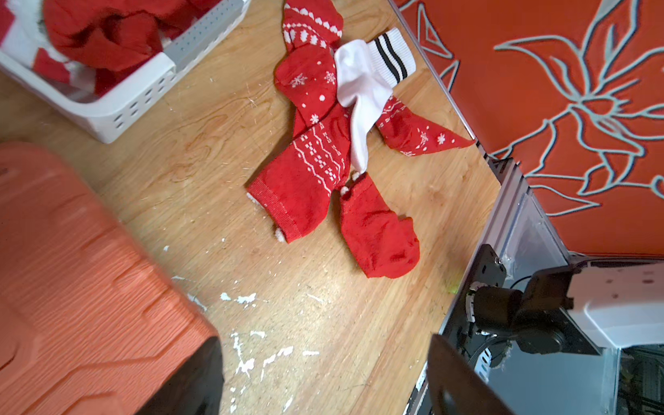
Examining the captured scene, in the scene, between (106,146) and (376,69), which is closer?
(106,146)

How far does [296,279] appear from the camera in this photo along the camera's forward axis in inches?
11.48

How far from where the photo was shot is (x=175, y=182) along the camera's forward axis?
24.1 centimetres

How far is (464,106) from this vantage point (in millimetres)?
568

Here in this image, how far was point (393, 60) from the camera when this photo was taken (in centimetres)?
40.8

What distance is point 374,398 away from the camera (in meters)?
0.324

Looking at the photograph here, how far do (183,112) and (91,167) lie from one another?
0.085m

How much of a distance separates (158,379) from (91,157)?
0.543ft

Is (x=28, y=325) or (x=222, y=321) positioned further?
(x=222, y=321)

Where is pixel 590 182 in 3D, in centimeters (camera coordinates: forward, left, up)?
(52.4, -48.6, 4.4)

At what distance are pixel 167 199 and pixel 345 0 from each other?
353 millimetres

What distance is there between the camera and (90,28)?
0.187 meters

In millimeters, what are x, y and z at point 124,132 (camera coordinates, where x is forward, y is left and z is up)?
(224, 177, 60)

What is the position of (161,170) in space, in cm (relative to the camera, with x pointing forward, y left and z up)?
(23.6, 15.2, 3.1)

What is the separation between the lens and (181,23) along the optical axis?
0.739ft

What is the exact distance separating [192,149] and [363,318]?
256mm

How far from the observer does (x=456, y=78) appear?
0.541 m

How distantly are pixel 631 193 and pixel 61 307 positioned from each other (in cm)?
77.0

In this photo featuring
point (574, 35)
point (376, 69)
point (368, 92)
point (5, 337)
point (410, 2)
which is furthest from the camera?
point (410, 2)

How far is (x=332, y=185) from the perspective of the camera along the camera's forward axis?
0.963ft

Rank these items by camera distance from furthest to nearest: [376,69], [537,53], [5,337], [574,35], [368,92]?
[537,53] > [574,35] > [376,69] > [368,92] > [5,337]

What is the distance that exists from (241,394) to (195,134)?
0.230 meters

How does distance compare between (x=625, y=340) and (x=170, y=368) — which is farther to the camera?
(x=625, y=340)
